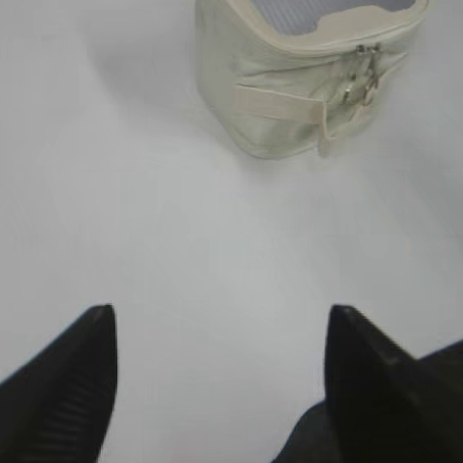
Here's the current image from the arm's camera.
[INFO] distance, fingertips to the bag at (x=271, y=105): 336 mm
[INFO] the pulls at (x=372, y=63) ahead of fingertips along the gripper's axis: 332 mm
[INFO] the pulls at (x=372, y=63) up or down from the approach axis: up
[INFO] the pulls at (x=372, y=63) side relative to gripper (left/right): right
